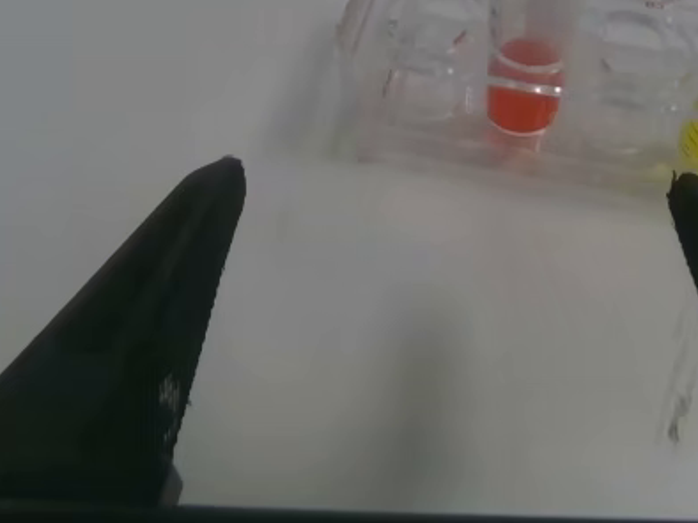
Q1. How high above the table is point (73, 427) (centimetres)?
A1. 15.5

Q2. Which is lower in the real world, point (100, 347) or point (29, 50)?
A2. point (29, 50)

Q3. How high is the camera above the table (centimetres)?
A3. 22.1

